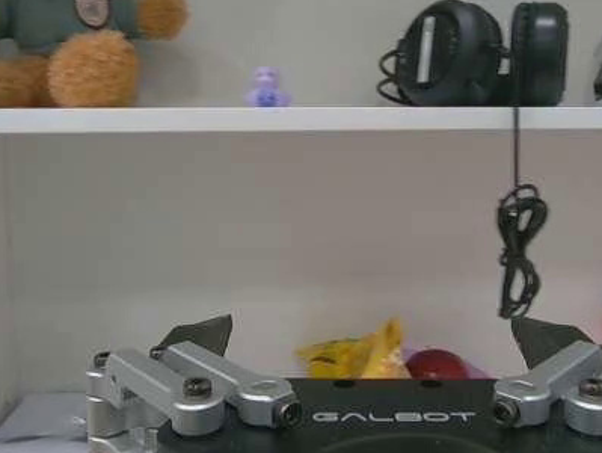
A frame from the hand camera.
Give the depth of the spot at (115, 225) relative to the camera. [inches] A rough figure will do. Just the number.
28

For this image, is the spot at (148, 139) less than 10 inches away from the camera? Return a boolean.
False

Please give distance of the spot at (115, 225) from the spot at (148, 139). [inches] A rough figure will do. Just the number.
4

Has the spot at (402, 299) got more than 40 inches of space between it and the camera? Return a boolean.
False

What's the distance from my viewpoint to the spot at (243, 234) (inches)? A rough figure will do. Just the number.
28

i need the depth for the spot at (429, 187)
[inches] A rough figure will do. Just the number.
28

